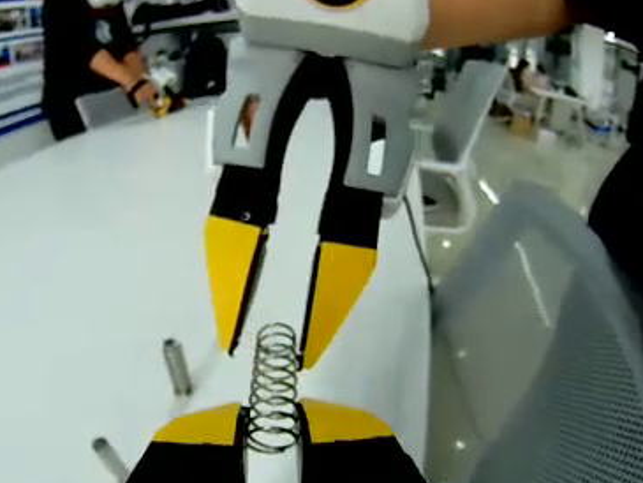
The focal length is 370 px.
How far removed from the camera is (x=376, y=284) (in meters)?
0.428

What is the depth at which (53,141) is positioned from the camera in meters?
2.054

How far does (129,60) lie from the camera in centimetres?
129.9

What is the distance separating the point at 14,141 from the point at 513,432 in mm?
2688

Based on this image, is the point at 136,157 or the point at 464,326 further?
the point at 136,157

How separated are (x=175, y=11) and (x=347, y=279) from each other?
2.594 meters

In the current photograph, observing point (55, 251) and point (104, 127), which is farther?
point (104, 127)

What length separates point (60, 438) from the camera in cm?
21.3

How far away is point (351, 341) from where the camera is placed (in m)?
0.348

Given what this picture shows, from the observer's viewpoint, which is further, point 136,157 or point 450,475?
point 136,157

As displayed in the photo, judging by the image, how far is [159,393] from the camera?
0.896 ft

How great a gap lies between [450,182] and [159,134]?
1.018 m

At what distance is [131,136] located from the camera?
1066 mm

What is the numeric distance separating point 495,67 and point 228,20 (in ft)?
5.797

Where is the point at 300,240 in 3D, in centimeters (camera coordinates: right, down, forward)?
(-2.9, -0.1, 51.0)

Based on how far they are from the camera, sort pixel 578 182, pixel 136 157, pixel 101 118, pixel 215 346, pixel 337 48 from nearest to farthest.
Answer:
1. pixel 337 48
2. pixel 215 346
3. pixel 136 157
4. pixel 101 118
5. pixel 578 182

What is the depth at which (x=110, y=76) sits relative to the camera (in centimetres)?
121.6

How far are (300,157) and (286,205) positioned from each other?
26.1cm

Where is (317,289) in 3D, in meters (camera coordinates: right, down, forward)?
(-0.001, 0.017, 0.129)

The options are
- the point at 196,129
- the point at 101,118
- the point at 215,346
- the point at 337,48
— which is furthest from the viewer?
the point at 101,118

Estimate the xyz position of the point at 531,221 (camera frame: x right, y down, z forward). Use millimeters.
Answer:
(194, -17, 305)

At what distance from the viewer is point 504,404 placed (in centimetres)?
26.0

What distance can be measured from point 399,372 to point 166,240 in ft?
1.167
